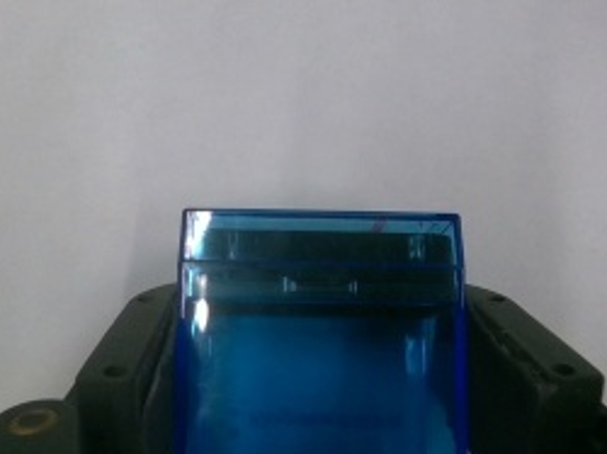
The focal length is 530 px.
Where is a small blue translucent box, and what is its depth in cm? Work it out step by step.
Pixel: (319, 341)
Edges: (178, 388), (462, 388)
Size in the image = 462 − 178 = 284 px
Real size ≈ 4.2 cm
Depth = focal length × real size / size in the image = 530 × 4.2 / 284 = 7.8 cm
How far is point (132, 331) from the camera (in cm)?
7.6
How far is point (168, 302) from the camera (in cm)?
8.6
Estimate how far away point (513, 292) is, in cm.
11.3
